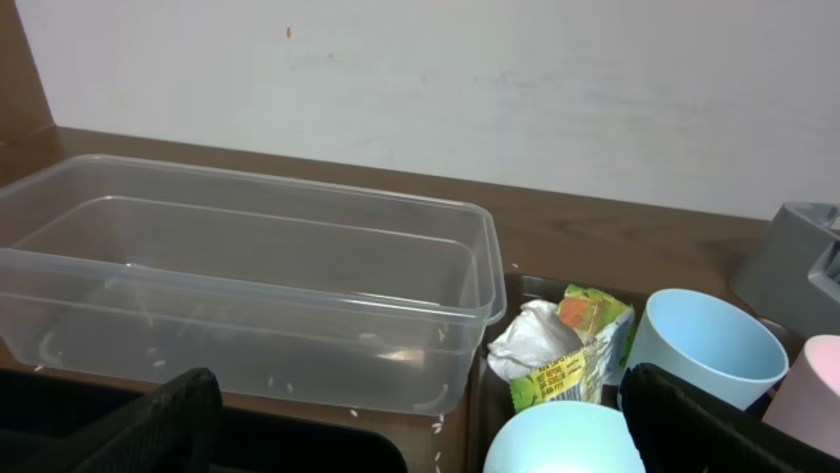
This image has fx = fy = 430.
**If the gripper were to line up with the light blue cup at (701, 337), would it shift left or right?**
right

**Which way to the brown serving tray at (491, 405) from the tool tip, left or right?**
right

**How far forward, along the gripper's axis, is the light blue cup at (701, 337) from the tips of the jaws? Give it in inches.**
6.0

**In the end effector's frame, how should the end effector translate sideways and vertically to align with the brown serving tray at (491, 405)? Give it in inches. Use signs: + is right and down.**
(1.8, 6.2)

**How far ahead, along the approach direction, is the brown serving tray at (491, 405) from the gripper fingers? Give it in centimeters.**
13.8

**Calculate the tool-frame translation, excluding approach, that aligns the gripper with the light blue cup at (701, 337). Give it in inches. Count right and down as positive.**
(7.3, 4.4)

